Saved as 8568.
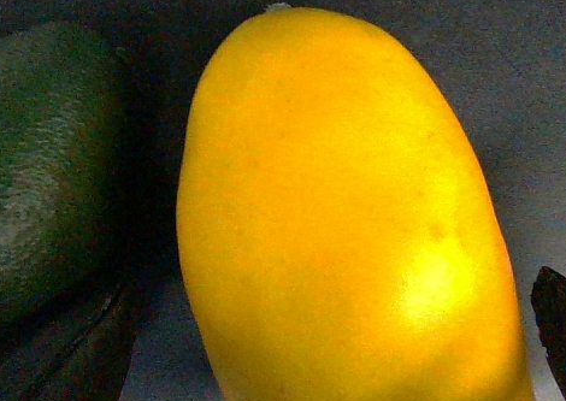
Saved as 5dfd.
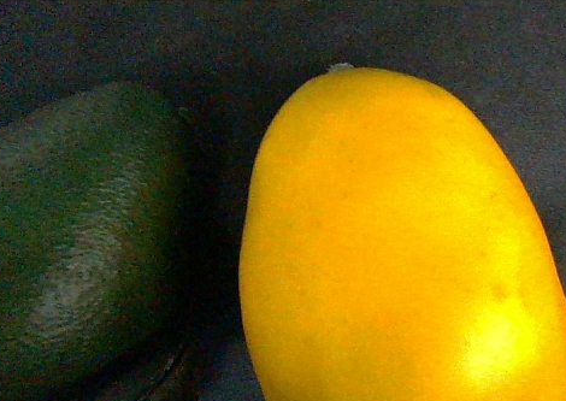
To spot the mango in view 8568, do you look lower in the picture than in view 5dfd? No
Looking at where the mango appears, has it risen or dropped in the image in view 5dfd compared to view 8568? Dropped
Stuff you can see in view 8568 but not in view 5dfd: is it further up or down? Down
